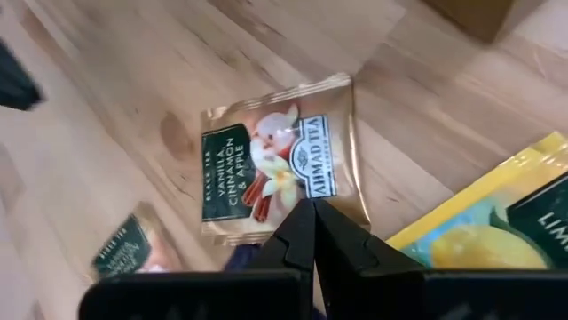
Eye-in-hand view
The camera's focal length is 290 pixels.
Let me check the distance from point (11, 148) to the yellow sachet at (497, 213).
~12 inches
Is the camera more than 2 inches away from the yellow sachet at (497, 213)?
Yes
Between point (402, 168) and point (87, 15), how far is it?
~9 inches
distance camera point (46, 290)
~7 inches
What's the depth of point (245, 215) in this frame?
~5 inches
